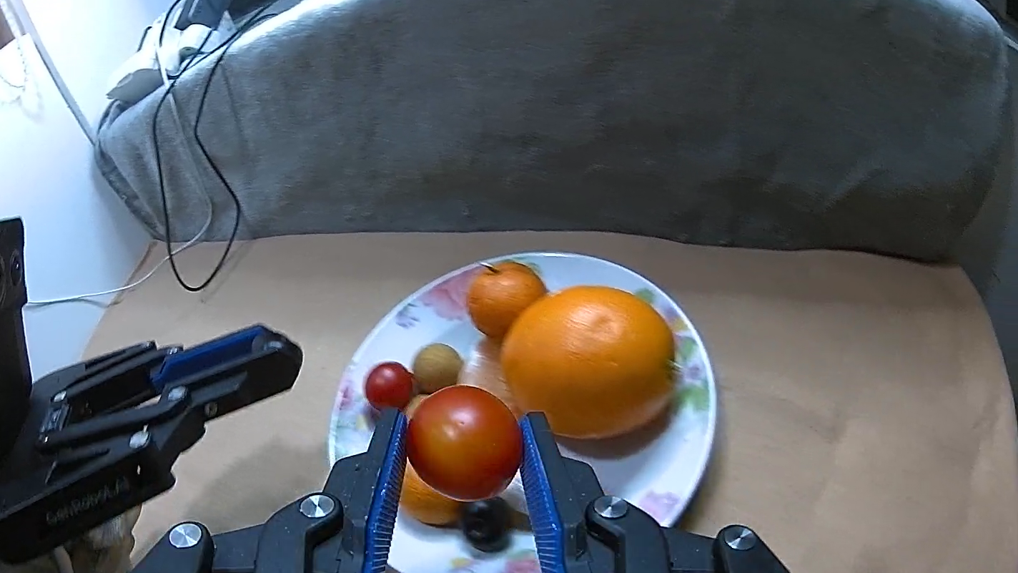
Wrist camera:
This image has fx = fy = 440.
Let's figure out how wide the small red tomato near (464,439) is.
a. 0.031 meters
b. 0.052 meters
a. 0.031 meters
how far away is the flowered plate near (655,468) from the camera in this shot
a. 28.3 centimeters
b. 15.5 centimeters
b. 15.5 centimeters
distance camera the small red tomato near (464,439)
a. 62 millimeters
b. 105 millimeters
b. 105 millimeters
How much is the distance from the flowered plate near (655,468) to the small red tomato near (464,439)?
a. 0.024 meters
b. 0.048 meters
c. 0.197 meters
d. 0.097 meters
d. 0.097 meters
